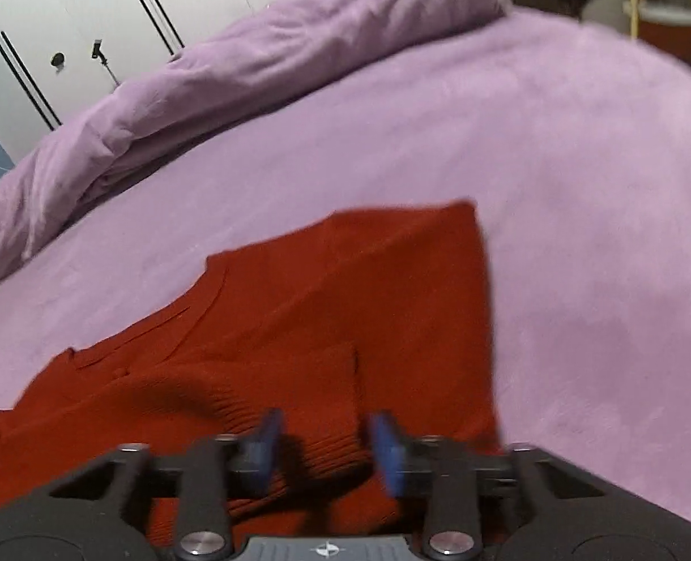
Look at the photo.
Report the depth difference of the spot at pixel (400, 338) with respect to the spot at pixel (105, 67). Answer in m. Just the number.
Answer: -1.414
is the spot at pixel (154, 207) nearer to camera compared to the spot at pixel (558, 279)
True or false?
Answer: False
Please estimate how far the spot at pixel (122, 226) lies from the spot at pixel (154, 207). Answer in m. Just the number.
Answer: 0.056
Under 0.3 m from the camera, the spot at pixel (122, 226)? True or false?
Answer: False
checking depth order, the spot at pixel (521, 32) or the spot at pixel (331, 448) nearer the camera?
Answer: spot at pixel (331, 448)
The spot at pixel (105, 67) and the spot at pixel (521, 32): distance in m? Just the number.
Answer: 1.899
